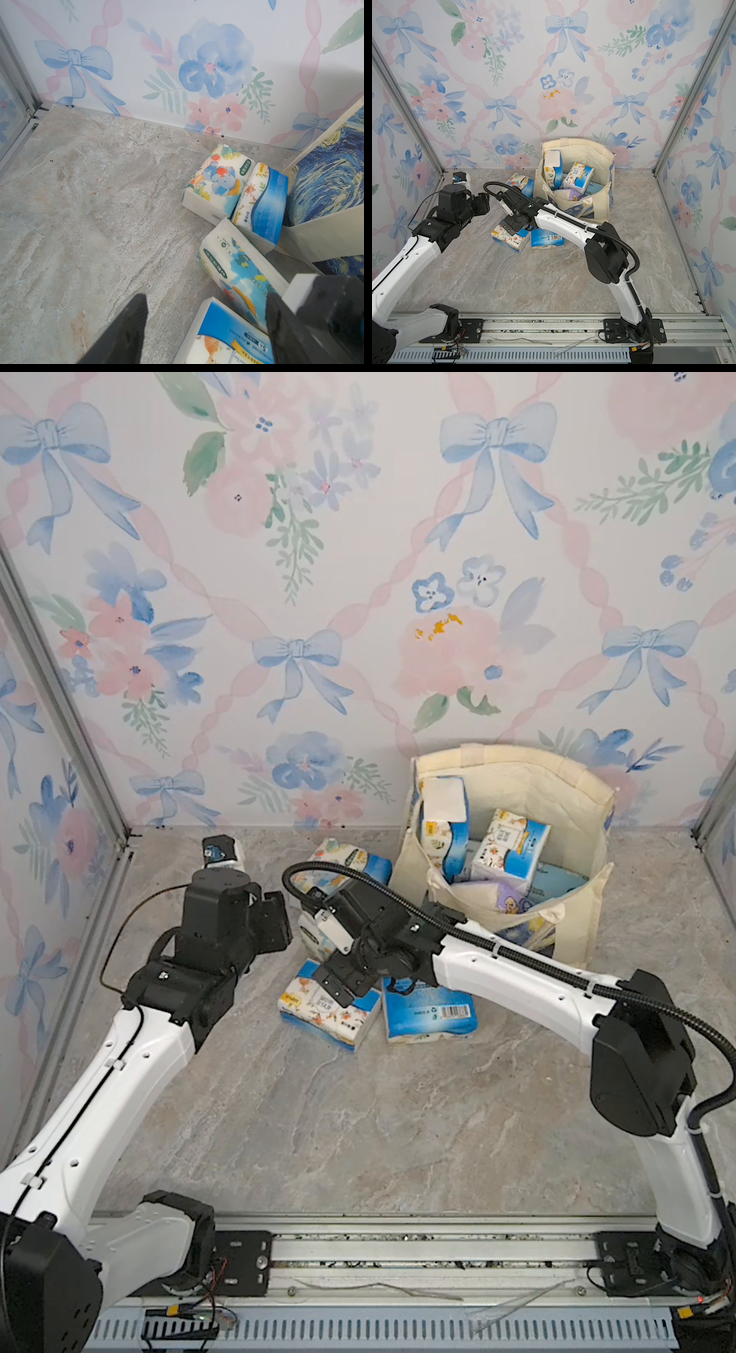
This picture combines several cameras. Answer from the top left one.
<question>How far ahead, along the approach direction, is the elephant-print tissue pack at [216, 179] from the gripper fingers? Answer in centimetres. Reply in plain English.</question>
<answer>Measured along the approach axis, the fingertips are short of the elephant-print tissue pack at [216, 179] by 26.9 centimetres.</answer>
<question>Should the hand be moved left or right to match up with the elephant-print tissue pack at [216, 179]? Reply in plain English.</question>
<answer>To grasp the elephant-print tissue pack at [216, 179], the jaws have to slide right.</answer>
